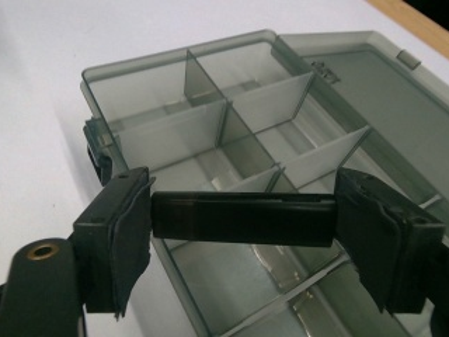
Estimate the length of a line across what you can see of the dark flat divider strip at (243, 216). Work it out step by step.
Real size ≈ 1.4 cm
Edge pixels: (243, 241), (244, 192)
Size in pixels = sqrt((244 - 243)^2 + (241 - 192)^2) = 49 px
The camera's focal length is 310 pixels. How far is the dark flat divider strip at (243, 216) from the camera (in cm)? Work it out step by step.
Depth = focal length * real size / size in pixels = 310 * 1.4 / 49 = 8.9 cm
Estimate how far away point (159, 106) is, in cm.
20.9
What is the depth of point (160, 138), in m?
0.163
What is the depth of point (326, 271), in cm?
11.8
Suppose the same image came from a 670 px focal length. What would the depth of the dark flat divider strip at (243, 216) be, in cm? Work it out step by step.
Depth = focal length * real size / size in pixels = 670 * 1.4 / 49 = 19.1 cm
